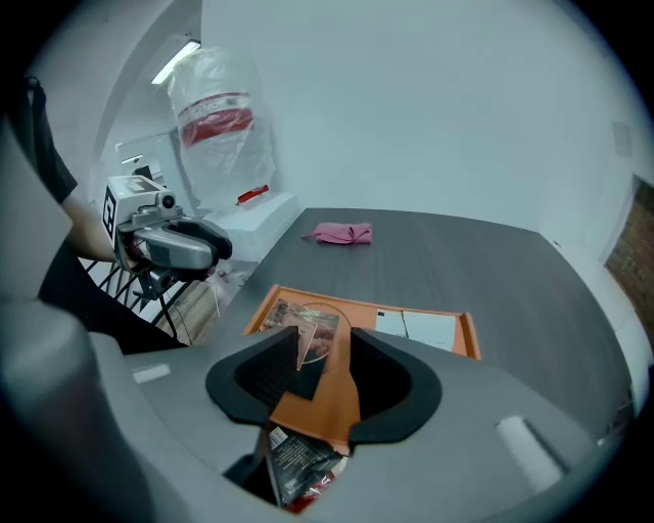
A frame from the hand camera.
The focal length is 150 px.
<question>Distance of the surface at (436, 352) from the lens? In centimeters, please.</question>
<answer>6.4 cm</answer>
<question>camera to the surface at (327, 164) distance pls
In centimeters, please.</question>
<answer>50.2 cm</answer>
<question>Please tell me the depth of the surface at (280, 325) as seen from the camera. In centimeters, please.</question>
<answer>15.9 cm</answer>
<question>How far is the surface at (357, 160) from me, looking through this camera? In centimeters, please.</question>
<answer>47.2 cm</answer>
<question>Depth comparison between the surface at (444, 354) and the surface at (400, 297): which is farther?</question>
<answer>the surface at (400, 297)</answer>
<question>Report the depth value at the surface at (288, 147). In centimeters, please.</question>
<answer>48.4 cm</answer>
<question>need distance the surface at (327, 164) to the surface at (436, 352)
In centimeters, please.</question>
<answer>58.2 cm</answer>
